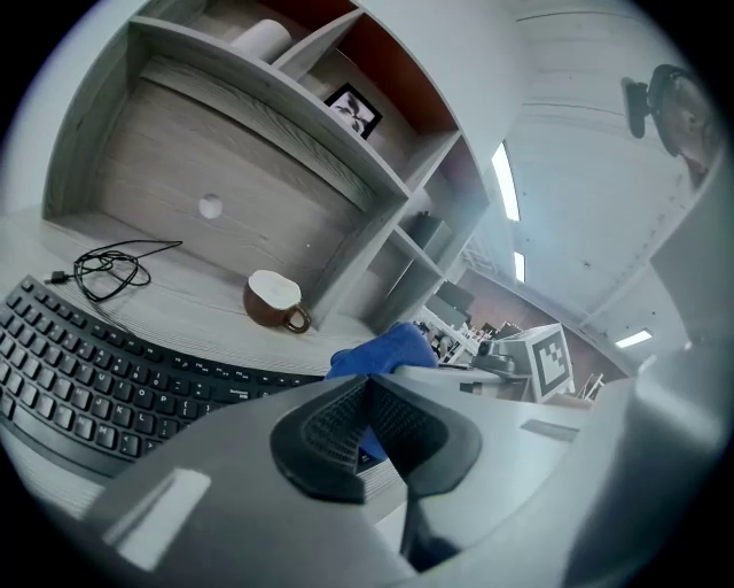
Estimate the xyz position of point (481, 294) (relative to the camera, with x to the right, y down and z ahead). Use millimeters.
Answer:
(3467, 82, 4643)

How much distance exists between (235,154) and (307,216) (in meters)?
0.202

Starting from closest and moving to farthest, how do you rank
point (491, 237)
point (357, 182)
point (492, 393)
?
point (492, 393) → point (357, 182) → point (491, 237)

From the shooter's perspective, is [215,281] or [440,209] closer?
[215,281]

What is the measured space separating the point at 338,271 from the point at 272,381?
274mm

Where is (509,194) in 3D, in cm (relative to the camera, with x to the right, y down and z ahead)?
(166.4, -112.6, 149.8)

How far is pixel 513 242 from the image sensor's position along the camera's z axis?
110.37 inches

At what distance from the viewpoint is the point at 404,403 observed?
0.237 ft

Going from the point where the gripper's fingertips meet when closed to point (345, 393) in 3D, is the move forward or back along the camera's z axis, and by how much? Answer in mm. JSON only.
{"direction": "back", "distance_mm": 28}

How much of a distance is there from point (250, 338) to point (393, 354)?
211 mm

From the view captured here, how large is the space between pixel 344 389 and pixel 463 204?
63.5 centimetres

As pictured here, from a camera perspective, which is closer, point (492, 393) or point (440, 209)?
point (492, 393)

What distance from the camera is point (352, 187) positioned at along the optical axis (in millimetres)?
361

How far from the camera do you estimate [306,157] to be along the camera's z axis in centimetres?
28.6

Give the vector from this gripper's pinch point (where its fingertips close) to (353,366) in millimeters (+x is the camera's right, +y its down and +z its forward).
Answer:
(-20, 21, 54)

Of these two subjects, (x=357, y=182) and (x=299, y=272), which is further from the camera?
(x=299, y=272)

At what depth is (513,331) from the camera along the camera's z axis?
1.794 meters

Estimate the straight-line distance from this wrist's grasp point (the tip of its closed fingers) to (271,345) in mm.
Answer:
211

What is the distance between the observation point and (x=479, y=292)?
469.2 centimetres

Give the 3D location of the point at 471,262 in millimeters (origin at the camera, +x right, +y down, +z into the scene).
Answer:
(3326, -925, 4892)

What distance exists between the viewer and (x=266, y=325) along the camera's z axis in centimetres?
26.9

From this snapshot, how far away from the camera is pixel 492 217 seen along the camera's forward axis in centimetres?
268.7

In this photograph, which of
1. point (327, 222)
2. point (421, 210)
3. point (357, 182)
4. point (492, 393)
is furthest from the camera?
point (421, 210)

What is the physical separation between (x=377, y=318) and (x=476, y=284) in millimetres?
5459

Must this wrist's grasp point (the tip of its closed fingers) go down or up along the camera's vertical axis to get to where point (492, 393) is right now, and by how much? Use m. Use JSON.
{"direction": "down", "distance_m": 0.042}

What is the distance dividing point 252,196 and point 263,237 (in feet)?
0.293

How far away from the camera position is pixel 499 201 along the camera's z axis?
2.216 meters
